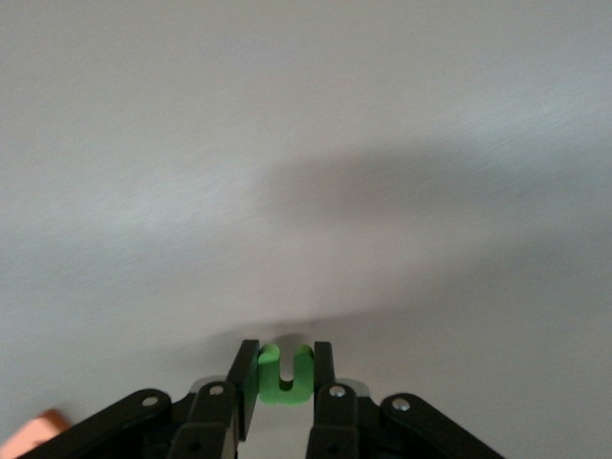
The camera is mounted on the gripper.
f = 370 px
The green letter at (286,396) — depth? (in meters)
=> ~0.143 m
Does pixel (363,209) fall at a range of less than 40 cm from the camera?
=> yes
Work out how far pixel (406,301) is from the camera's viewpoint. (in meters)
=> ~0.170 m
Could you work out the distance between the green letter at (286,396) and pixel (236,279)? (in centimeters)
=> ~5.6 cm
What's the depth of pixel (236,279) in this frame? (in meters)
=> ~0.171 m
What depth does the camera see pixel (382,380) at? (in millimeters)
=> ~174 mm
